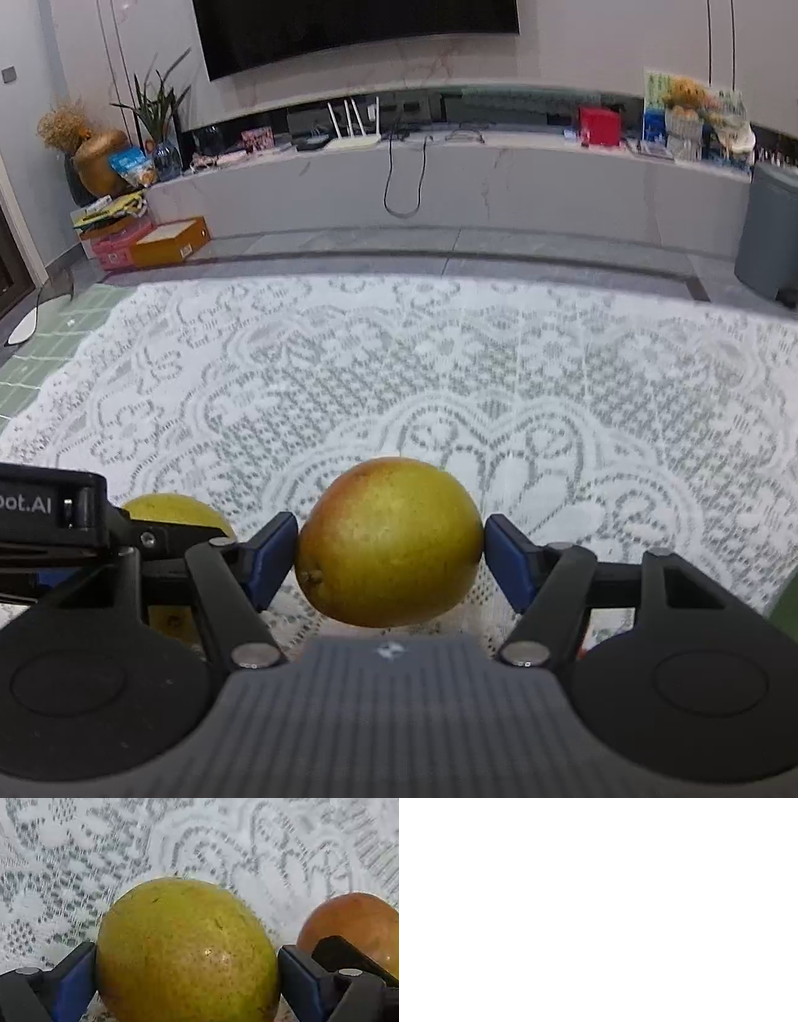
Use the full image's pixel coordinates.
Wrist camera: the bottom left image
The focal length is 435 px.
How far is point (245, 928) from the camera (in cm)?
13.2
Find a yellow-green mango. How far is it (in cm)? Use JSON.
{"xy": [188, 967], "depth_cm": 12.0}
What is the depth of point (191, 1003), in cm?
11.8
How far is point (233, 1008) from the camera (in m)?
0.120
